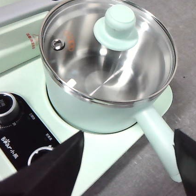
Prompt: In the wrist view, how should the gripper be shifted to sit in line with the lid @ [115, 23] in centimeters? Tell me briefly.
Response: Move 1.3 centimeters to the left and 5.6 centimeters up.

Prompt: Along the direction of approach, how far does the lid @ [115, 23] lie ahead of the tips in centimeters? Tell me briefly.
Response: 10.6 centimeters forward.

